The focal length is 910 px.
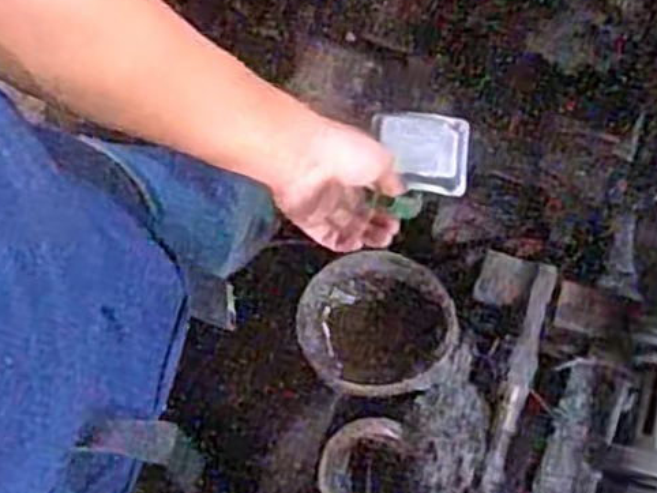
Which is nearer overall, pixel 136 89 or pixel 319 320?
pixel 136 89

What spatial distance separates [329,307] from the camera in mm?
741

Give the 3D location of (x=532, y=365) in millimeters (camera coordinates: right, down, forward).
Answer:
(157, 92, 694)

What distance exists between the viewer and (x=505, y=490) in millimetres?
677

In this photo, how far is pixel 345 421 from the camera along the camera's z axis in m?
0.715

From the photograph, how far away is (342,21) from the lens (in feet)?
4.524

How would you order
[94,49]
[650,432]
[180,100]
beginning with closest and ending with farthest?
[94,49], [180,100], [650,432]

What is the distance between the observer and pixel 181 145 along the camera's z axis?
0.531m

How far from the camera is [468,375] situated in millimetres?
704

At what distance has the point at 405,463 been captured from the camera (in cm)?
70.0

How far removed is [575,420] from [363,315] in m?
0.184

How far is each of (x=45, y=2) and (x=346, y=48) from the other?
970mm

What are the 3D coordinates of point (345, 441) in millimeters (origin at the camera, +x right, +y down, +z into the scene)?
(13, 153, 712)

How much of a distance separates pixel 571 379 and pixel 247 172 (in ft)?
0.981

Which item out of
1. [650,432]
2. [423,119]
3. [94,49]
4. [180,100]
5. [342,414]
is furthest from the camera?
[423,119]

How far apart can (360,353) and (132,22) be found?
351 mm

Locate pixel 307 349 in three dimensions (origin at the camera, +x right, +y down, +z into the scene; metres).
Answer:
(-0.017, 0.083, 0.730)

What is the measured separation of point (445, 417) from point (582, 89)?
35.6 centimetres

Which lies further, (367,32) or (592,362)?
(367,32)

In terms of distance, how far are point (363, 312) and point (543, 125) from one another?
27.5cm

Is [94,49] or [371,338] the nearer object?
[94,49]

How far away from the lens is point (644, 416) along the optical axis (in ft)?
2.140

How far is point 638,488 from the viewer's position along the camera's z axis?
0.617 m
